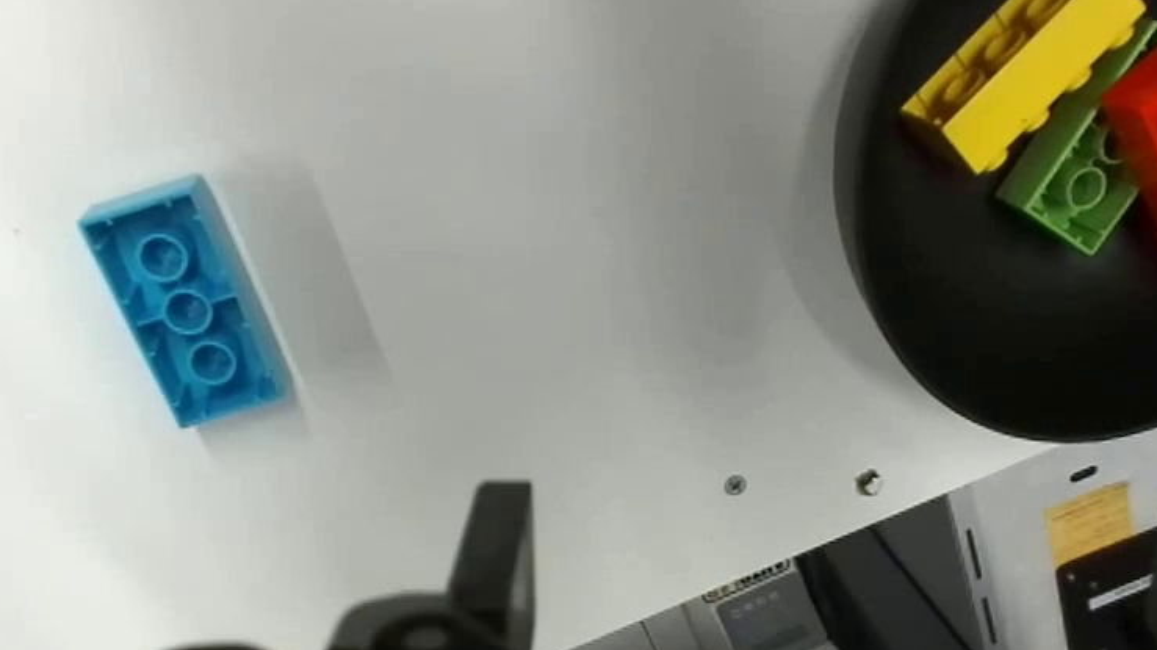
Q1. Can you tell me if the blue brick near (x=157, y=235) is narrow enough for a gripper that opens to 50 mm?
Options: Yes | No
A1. Yes

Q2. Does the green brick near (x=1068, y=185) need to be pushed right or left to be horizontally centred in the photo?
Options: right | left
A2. left

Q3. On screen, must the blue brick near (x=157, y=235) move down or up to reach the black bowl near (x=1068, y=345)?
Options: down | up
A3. down

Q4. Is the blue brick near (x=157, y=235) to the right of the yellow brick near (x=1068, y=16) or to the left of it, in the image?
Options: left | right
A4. left

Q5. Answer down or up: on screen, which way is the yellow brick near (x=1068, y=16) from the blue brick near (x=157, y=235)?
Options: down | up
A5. up

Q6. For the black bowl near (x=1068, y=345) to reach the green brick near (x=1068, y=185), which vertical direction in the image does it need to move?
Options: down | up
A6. up

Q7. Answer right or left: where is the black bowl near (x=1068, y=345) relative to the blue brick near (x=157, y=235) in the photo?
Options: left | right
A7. right

